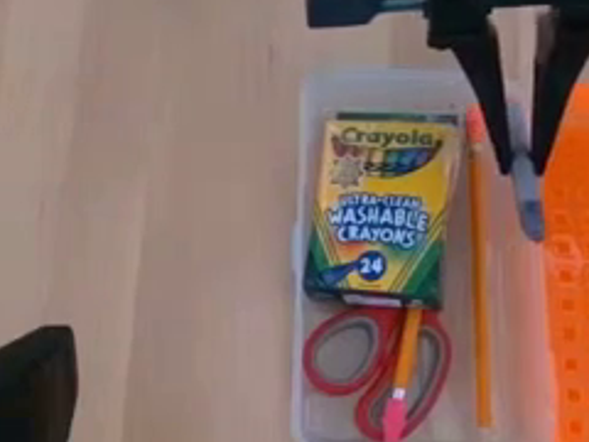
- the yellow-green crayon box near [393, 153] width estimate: 6.7 centimetres
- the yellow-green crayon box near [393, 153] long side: 10.7 centimetres
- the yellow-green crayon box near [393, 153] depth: 43.3 centimetres
